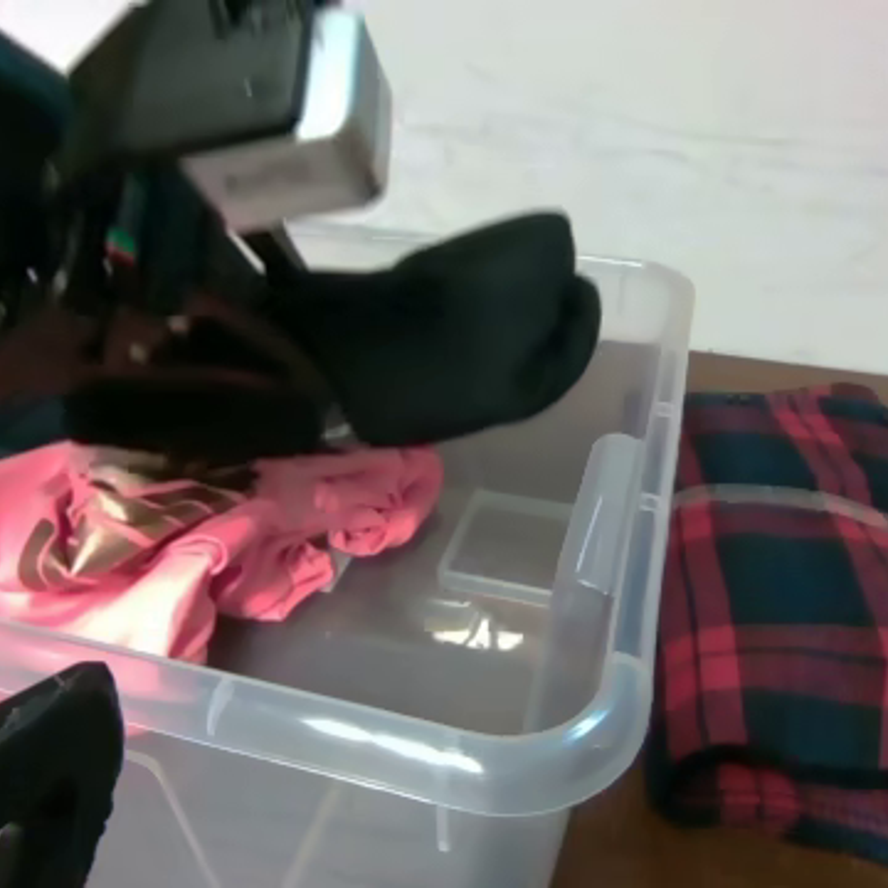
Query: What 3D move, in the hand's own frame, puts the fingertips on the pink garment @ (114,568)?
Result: Left by 14.4 cm; down by 8.8 cm; forward by 16.7 cm.
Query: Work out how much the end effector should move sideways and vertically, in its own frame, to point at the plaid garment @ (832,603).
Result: Right by 11.1 cm; down by 9.9 cm.
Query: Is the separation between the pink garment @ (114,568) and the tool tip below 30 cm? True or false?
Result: True.
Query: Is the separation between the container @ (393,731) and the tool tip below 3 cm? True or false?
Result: False.
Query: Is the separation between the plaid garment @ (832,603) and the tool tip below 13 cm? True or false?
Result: False.
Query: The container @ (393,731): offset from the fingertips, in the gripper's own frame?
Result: Left by 2.4 cm; down by 4.6 cm; forward by 4.7 cm.
